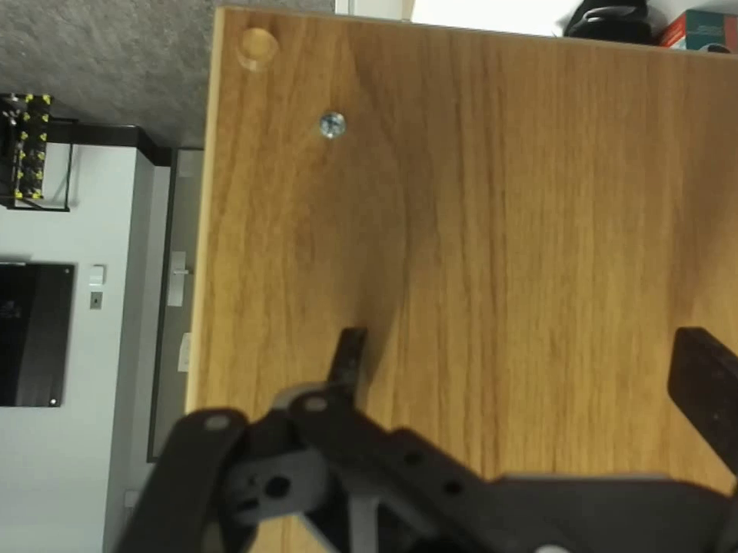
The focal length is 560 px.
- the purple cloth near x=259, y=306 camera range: No purple cloth in this image
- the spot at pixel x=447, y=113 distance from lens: 7 inches
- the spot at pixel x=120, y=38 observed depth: 101 inches
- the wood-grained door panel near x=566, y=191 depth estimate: 7 inches
